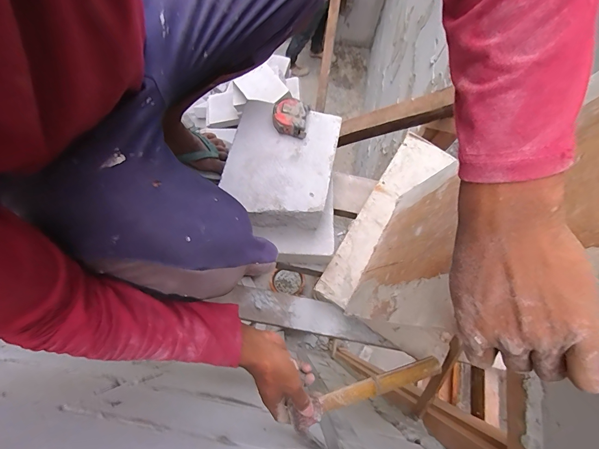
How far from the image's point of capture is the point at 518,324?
0.212 m

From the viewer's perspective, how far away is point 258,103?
0.657m

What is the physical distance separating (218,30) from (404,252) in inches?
17.87

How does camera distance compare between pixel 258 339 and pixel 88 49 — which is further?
pixel 258 339

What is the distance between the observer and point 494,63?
18.8 cm

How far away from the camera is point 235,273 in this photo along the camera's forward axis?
1.157ft

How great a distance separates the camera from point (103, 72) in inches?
11.25

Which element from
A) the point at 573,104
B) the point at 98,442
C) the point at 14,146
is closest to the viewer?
the point at 573,104

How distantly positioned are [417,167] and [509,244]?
0.606 meters

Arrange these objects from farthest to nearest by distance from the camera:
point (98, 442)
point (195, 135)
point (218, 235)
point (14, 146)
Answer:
point (195, 135)
point (98, 442)
point (218, 235)
point (14, 146)

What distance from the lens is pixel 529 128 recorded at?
189mm

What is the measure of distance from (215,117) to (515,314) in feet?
7.034

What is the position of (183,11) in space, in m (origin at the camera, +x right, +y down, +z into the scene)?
(-0.160, -0.293, 0.446)

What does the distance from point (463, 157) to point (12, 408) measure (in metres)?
0.625

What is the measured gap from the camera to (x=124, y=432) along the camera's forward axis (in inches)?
16.51

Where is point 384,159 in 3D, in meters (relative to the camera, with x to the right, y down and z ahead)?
(0.449, -0.345, 1.737)

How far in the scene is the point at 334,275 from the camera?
0.683 meters

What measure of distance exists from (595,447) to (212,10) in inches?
28.66

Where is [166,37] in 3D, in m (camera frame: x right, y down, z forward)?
(-0.180, -0.252, 0.437)

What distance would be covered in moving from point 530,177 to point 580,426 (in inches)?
15.35

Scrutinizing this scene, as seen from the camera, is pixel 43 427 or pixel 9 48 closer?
pixel 9 48

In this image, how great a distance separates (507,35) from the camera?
17.9 centimetres

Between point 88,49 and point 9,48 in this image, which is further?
point 88,49
